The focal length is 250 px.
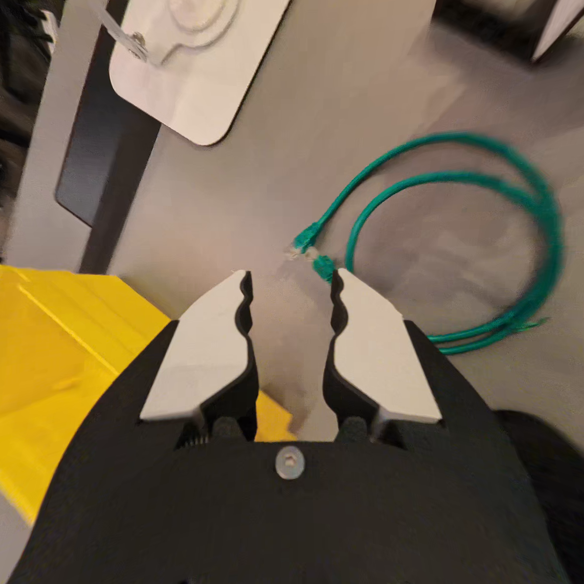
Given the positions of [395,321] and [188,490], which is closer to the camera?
[188,490]

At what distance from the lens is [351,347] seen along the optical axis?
0.08 m

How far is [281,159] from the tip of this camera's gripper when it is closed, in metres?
0.14

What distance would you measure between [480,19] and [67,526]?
1.003 feet

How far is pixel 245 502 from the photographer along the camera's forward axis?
4.4 cm

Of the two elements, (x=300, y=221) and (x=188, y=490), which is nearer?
(x=188, y=490)

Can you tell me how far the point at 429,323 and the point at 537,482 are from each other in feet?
0.44

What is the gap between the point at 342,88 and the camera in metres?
0.21

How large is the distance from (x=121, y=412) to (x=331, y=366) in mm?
57

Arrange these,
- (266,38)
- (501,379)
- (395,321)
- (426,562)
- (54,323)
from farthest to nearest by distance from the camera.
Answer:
(54,323) → (266,38) → (501,379) → (395,321) → (426,562)

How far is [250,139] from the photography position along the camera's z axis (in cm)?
23.5

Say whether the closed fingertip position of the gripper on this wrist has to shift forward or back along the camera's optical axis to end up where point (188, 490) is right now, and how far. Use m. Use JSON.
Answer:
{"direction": "back", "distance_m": 0.098}

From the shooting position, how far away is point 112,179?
28.8 centimetres

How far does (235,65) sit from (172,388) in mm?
287

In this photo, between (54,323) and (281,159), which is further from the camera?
(54,323)

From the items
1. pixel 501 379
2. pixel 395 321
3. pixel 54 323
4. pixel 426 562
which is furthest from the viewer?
pixel 54 323

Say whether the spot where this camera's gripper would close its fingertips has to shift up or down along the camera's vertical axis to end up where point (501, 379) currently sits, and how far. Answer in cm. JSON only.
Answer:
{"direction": "down", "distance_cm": 8.1}

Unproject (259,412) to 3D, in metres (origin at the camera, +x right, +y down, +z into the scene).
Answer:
(-0.030, 0.111, 0.226)

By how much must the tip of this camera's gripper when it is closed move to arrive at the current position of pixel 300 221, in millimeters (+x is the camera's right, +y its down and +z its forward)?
(8, -56, 87)

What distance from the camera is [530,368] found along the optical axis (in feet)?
0.62

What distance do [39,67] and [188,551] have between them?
211.5cm

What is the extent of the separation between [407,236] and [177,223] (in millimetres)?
234

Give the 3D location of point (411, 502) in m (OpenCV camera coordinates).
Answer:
(0.021, 0.038, 0.044)

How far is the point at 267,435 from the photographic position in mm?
208

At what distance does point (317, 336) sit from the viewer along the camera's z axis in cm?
23.7

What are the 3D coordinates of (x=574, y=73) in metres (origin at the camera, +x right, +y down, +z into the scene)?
(0.191, -0.148, 0.166)

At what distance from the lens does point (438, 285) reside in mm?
202
